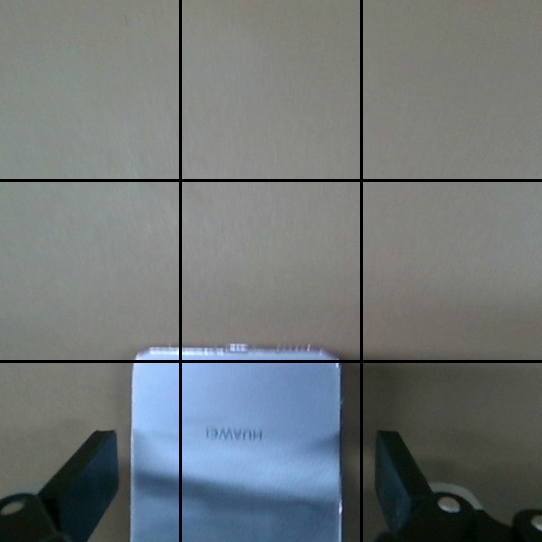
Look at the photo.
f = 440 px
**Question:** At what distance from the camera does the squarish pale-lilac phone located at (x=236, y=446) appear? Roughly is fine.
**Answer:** 6 inches from the camera.

